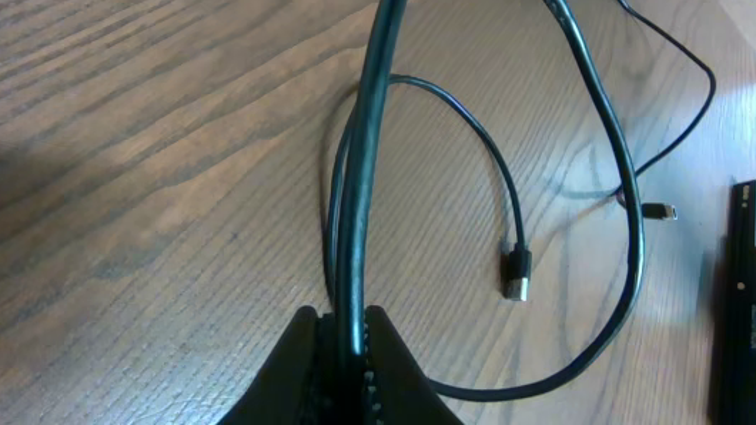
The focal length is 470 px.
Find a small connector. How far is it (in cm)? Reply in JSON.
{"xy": [517, 267], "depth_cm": 27.8}
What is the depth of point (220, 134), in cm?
21.4
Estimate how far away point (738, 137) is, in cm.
57.9
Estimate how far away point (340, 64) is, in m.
0.267
